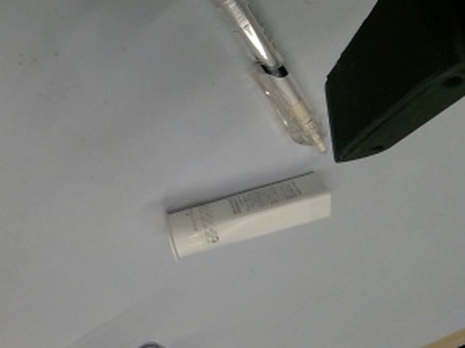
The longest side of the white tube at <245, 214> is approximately 87 mm.
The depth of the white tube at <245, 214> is 185 mm.
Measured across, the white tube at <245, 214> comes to 25 mm.
